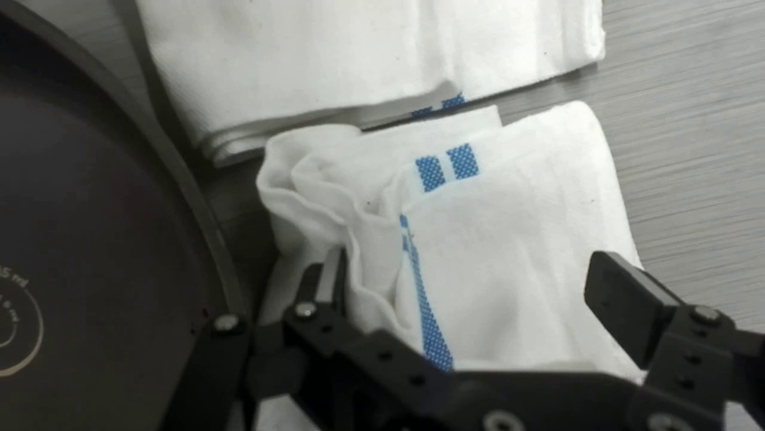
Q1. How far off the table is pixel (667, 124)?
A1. ~0 mm

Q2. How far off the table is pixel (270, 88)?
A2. ~29 mm

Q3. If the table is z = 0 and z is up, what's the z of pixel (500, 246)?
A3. ~26 mm

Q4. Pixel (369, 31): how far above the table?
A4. ~21 mm

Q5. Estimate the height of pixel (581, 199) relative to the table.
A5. ~19 mm

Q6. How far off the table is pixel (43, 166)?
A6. ~0 mm

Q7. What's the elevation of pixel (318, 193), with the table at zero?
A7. ~50 mm

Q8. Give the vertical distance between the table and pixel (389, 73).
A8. ~24 mm

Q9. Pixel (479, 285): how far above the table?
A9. ~31 mm

